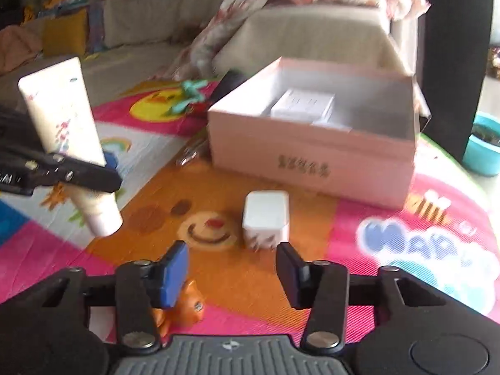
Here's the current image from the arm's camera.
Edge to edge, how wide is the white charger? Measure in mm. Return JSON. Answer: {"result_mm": 37}
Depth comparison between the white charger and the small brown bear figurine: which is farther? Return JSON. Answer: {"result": "white charger"}
